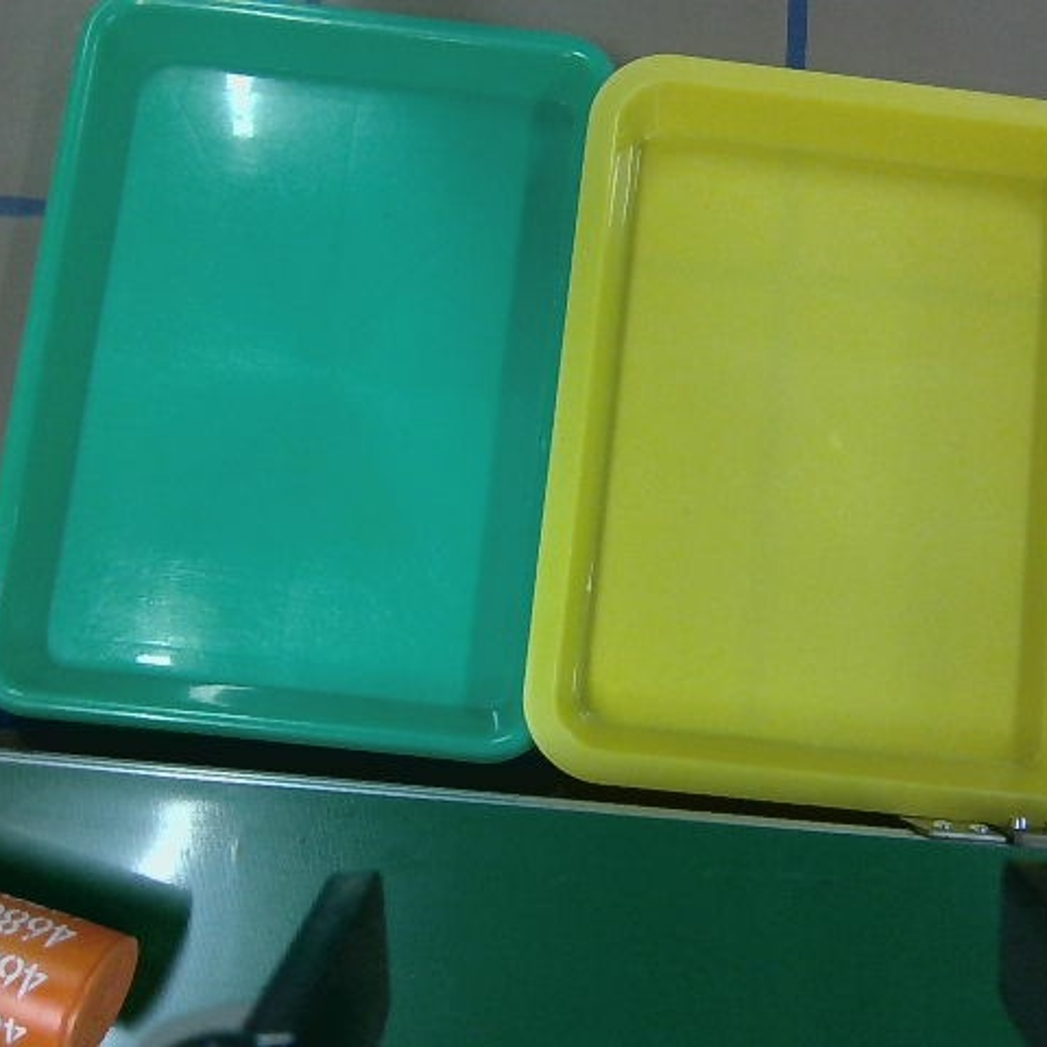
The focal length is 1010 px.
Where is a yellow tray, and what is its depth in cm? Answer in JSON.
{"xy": [836, 557], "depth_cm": 47.0}
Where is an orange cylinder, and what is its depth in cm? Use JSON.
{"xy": [7, 971], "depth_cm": 35.3}
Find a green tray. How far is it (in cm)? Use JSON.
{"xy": [265, 528], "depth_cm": 46.4}
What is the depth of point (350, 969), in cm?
12.7
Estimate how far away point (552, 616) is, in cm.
43.7
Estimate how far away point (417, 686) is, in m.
0.458
